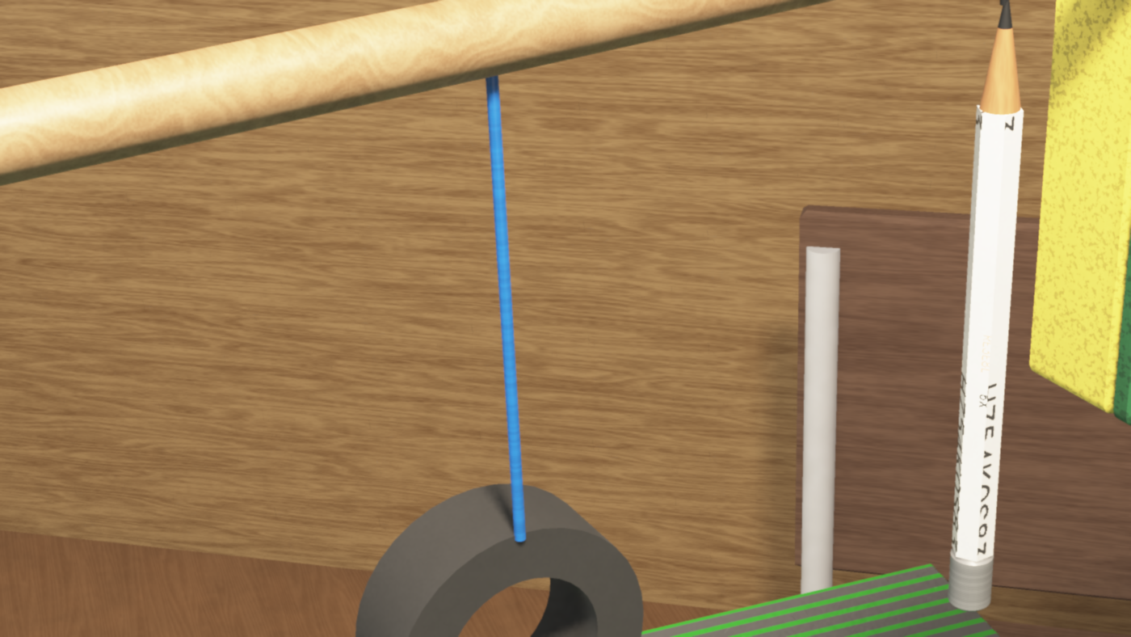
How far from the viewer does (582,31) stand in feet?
0.988

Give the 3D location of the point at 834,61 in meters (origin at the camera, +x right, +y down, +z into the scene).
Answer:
(0.307, -0.294, 2.138)

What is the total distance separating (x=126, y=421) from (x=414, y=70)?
2.410 meters

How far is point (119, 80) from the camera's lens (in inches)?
10.56

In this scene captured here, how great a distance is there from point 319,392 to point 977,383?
2170mm

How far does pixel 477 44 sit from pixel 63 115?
0.214 ft

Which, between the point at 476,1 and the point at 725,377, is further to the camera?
the point at 725,377

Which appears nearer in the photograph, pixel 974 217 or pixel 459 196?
pixel 974 217

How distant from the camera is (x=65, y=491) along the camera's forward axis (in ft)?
8.859

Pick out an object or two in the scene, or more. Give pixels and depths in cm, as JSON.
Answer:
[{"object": "pencil", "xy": [986, 324], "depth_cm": 38.0}]

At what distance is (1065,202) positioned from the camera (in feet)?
1.384

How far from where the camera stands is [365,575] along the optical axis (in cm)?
261.5

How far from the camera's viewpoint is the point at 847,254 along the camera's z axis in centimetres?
154.1

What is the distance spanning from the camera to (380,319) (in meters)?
2.440

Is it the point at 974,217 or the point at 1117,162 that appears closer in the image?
the point at 974,217

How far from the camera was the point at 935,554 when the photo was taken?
1644mm

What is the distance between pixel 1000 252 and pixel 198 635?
2247 millimetres

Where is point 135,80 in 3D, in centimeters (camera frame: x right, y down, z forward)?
(-6.2, -3.4, 26.9)
